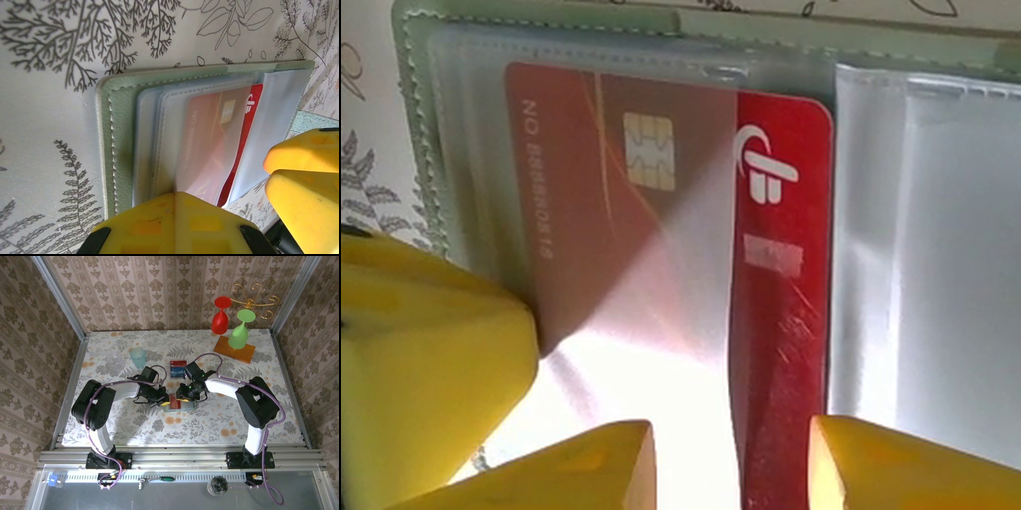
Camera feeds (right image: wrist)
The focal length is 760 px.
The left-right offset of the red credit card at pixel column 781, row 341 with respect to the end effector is 0.3 inches to the right.
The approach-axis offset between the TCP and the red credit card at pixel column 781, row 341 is 0.7 inches.
